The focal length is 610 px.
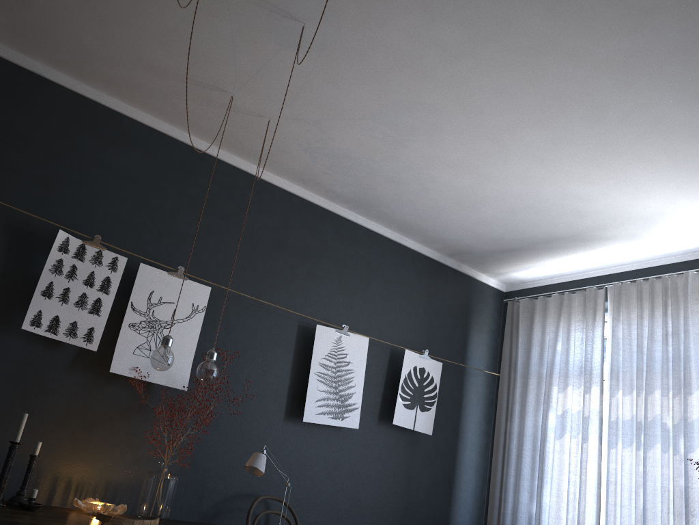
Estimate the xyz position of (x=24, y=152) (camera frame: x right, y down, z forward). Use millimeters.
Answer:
(-1790, -660, 3330)

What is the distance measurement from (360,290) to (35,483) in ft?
8.01

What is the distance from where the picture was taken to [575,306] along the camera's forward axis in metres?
4.73

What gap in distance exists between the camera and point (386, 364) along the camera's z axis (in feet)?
15.2

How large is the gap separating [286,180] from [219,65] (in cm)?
124

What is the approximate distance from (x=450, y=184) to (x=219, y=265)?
5.22 feet

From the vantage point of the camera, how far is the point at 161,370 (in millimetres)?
2889

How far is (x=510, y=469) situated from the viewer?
476cm

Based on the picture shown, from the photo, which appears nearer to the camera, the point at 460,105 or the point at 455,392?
the point at 460,105

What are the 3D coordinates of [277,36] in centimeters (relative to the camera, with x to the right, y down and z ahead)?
(-34, -112, 288)

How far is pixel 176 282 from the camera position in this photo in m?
3.63

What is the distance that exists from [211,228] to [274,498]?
5.76 ft

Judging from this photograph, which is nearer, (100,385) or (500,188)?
(100,385)

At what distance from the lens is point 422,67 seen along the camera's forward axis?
2.91 m

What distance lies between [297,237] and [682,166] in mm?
2435

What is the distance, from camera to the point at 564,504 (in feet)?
14.1

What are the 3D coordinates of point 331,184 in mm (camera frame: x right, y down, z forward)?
(-127, -612, 4247)

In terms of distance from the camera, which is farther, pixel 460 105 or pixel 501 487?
pixel 501 487

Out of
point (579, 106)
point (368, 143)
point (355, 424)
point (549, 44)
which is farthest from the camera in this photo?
point (355, 424)

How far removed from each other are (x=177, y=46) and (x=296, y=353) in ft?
6.82

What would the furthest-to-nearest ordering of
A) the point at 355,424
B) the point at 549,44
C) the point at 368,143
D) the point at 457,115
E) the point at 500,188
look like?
the point at 355,424, the point at 500,188, the point at 368,143, the point at 457,115, the point at 549,44

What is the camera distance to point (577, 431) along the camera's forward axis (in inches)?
173

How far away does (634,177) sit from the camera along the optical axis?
3508mm
